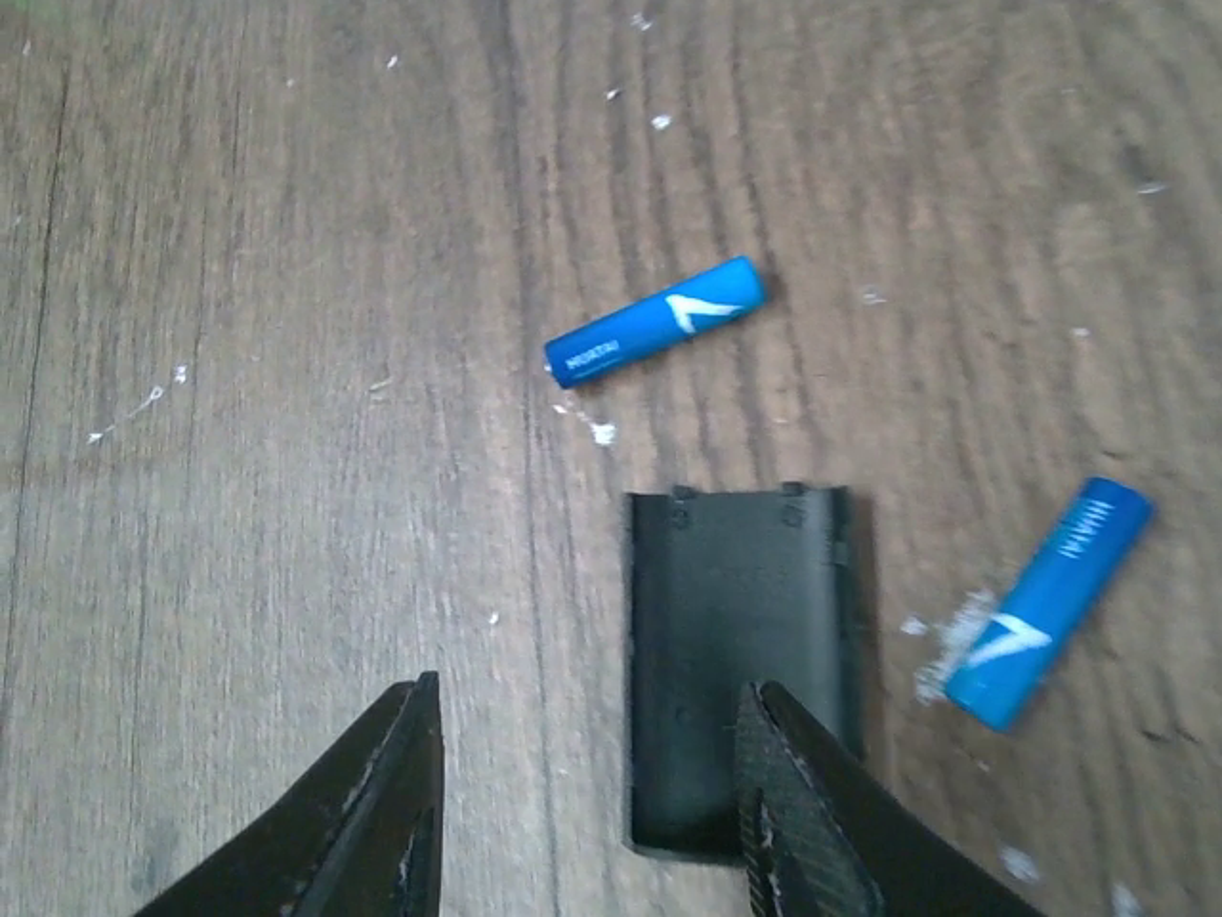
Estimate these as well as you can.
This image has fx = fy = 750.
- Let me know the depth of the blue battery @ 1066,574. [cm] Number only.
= 11.4
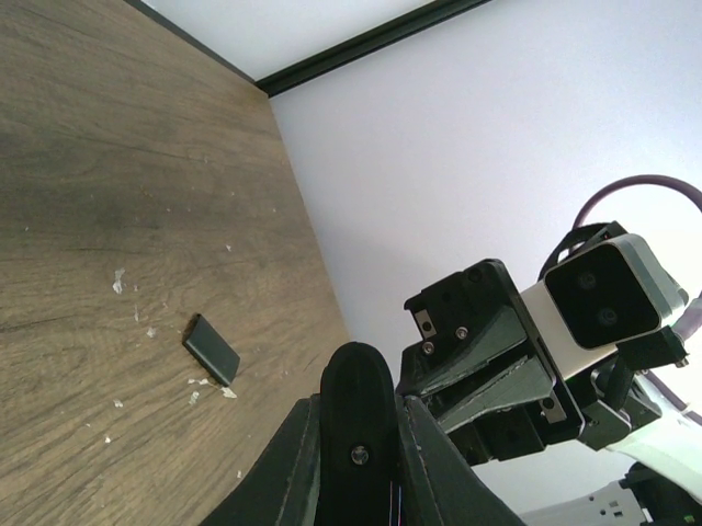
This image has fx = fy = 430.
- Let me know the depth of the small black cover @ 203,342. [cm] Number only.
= 38.1
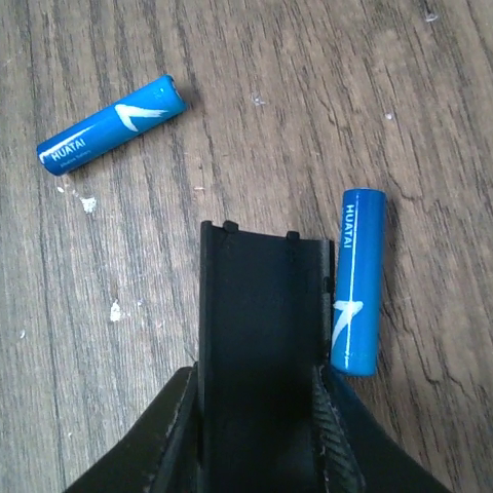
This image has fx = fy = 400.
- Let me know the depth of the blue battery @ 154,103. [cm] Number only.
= 10.6
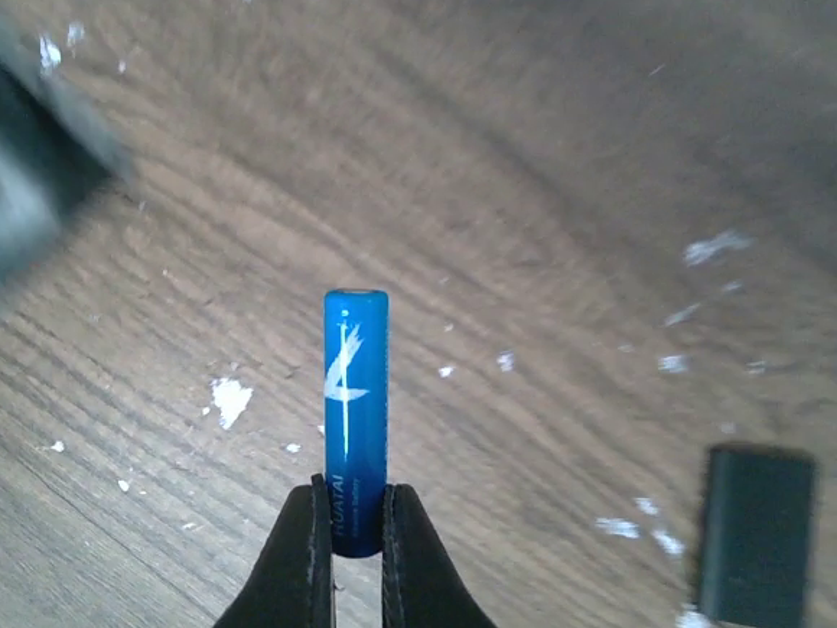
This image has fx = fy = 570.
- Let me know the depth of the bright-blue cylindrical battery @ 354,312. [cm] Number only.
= 8.2
